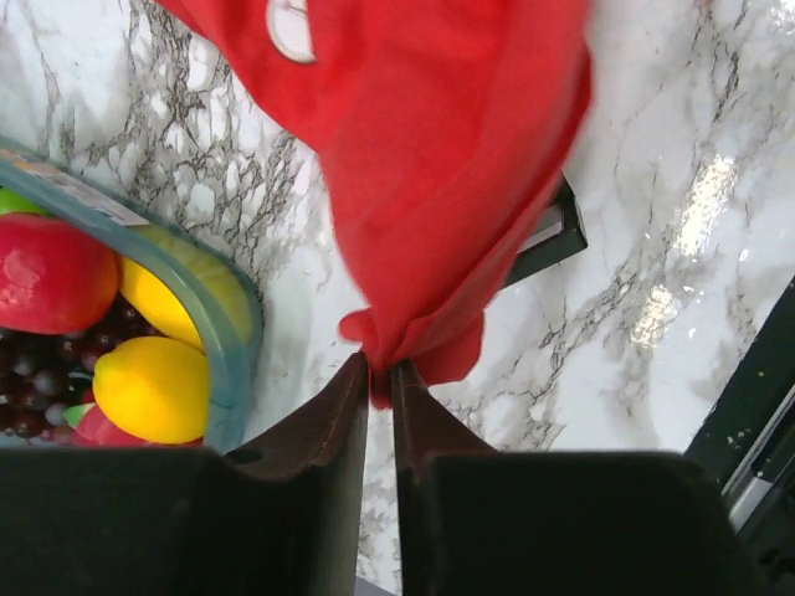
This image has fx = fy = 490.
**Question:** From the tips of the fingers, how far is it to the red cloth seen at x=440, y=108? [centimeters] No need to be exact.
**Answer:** approx 13 cm

